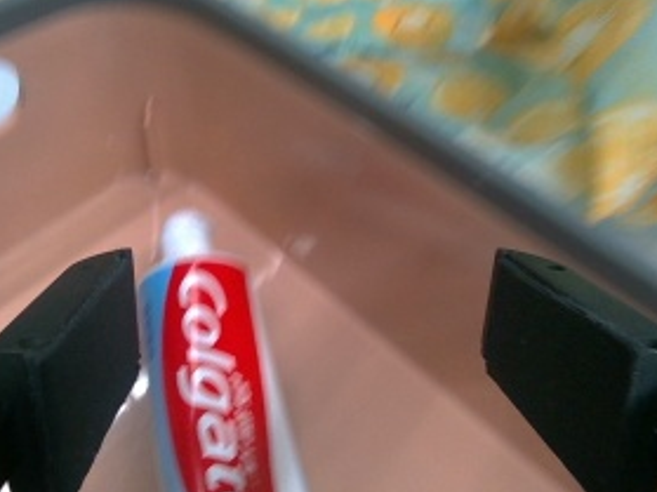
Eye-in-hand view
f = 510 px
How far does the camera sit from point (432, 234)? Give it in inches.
6 in
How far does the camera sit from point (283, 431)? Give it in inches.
6 in
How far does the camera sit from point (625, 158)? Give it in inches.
10 in
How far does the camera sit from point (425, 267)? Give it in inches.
6 in
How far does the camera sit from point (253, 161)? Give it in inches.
7 in
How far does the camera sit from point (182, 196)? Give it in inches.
8 in
